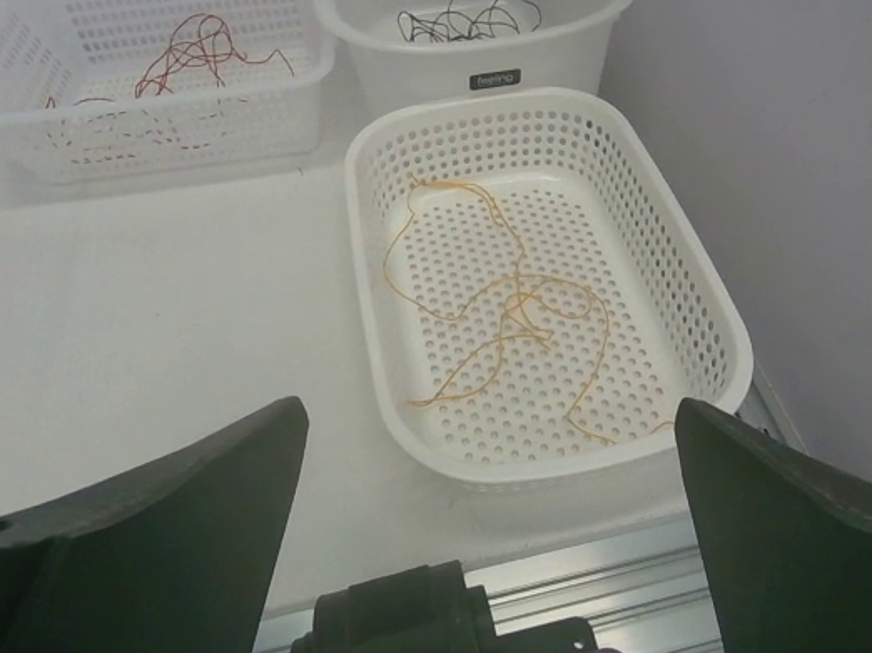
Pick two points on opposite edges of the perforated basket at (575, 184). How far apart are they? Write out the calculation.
True span ~ 23.9 cm
Edges: (362, 317), (702, 249)
Span in the image = sqrt((702 - 362)**2 + (317 - 249)**2) = 347 px
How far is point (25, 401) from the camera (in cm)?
50.4
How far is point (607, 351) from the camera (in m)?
0.503
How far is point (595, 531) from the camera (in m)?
0.431
